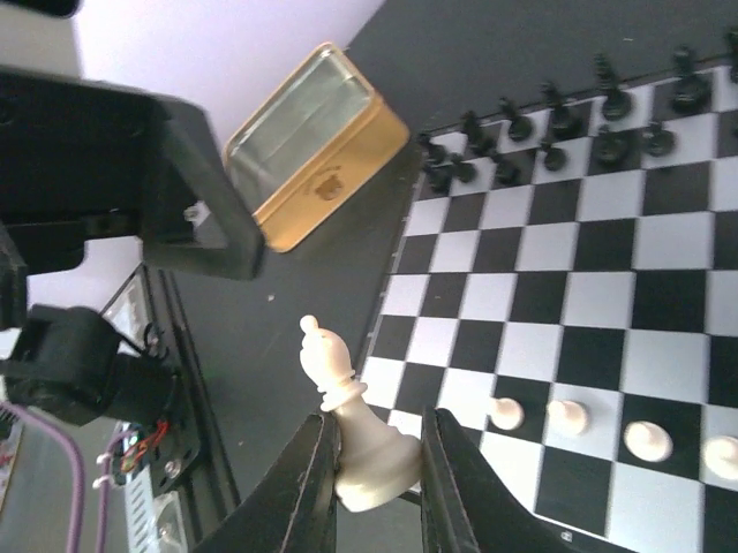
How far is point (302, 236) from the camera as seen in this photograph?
456 millimetres

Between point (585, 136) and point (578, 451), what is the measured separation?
191mm

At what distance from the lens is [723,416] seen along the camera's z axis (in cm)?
18.3

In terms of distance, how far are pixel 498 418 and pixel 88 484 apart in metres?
0.495

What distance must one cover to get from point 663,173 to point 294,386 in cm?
29.2

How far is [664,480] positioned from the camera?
18.5 centimetres

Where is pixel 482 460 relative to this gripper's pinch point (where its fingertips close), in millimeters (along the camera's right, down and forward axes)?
(15, -6, -28)

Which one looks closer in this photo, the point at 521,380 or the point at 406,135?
the point at 521,380

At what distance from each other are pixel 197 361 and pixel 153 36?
0.413m

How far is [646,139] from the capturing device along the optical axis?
251 mm

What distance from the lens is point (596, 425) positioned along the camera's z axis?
21.0cm

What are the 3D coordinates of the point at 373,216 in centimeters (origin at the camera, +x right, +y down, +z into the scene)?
(0.8, -5.6, 40.6)

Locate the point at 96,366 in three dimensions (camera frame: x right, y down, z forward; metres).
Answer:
(-0.229, 0.076, 0.382)

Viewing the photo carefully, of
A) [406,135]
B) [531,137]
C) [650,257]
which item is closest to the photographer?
[650,257]

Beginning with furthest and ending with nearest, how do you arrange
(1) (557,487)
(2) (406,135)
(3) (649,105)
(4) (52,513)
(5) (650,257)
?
(4) (52,513), (2) (406,135), (3) (649,105), (5) (650,257), (1) (557,487)

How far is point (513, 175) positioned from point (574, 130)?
0.046 metres

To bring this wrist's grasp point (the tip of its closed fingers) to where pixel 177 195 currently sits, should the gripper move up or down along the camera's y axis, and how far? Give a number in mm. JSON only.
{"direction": "up", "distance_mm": 66}

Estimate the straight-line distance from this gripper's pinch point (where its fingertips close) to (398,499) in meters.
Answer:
0.200

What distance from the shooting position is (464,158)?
0.345m

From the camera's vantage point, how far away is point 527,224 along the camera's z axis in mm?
283

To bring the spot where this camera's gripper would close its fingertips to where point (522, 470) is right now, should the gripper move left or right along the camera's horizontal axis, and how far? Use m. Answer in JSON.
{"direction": "right", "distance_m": 0.075}

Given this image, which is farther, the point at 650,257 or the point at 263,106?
the point at 263,106

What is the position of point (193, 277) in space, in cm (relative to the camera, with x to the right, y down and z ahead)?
(-21.9, -0.1, 57.6)

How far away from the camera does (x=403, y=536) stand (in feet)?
0.847

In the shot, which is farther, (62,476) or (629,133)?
(62,476)

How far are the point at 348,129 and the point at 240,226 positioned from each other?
27.8cm

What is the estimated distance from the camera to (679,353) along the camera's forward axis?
0.202m
